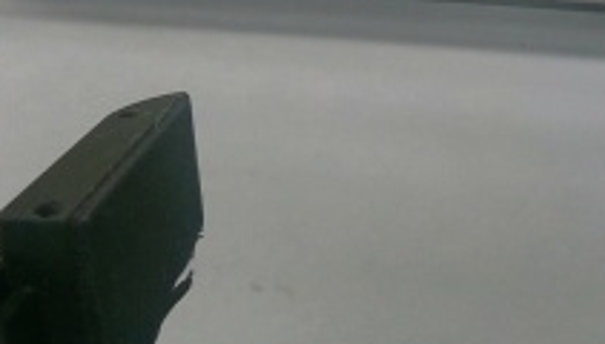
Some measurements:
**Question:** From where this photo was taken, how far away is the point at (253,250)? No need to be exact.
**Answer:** The depth is 16 centimetres.

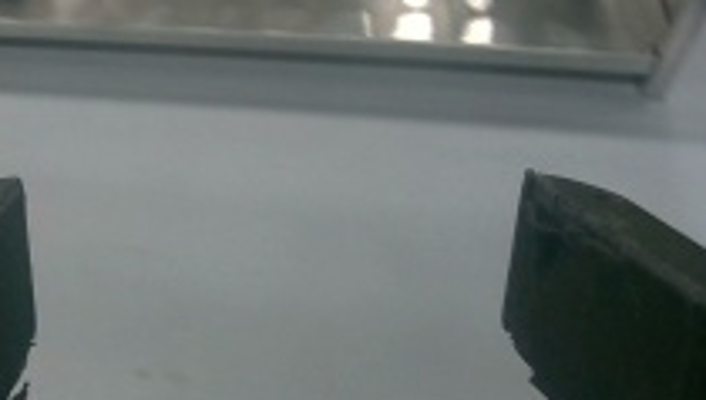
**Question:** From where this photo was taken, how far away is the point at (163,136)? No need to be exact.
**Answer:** The depth is 20 centimetres.

